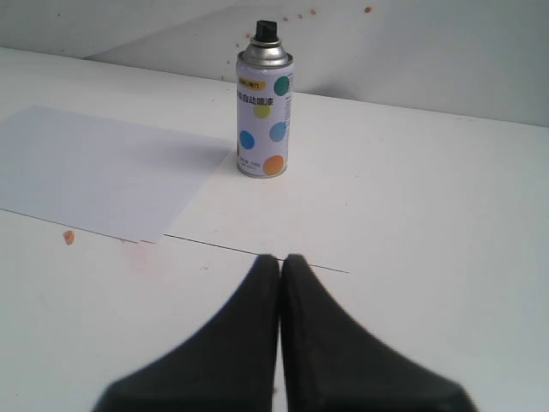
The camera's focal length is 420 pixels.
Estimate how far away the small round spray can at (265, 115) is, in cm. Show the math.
Real size ≈ 16.6 cm
Endpoints: (265, 21), (265, 177)
Size in the image = 177 - 21 = 156 px
Depth = focal length * real size / size in the image = 420 * 16.6 / 156 = 44.7 cm
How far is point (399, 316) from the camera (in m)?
0.334
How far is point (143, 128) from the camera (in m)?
0.584
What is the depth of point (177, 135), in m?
0.574
